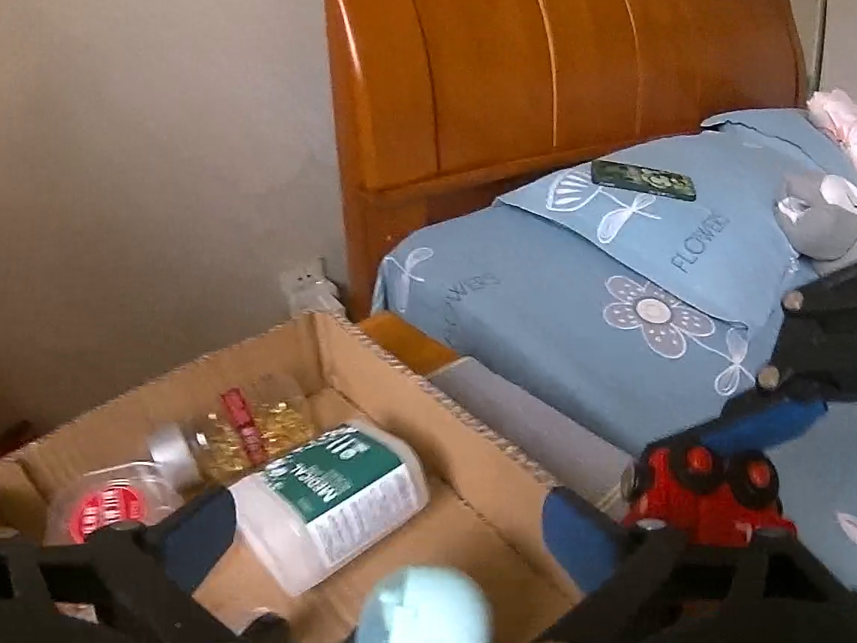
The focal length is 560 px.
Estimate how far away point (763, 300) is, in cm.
59.3
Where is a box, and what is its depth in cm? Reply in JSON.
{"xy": [481, 520], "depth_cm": 27.6}
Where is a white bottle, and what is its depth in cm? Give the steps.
Location: (322, 502)
Endpoints: (250, 548), (412, 449)
Apparent span = √((412 - 250)² + (548 - 449)²) = 190 px
Real span ≈ 8.6 cm
Depth = focal length · real span / apparent span = 560 · 8.6 / 190 = 25.3 cm
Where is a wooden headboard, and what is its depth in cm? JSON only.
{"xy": [523, 21], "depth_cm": 74.3}
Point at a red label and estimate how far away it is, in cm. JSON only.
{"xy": [118, 502], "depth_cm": 25.0}
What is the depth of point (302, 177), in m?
0.868
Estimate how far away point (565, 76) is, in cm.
81.9
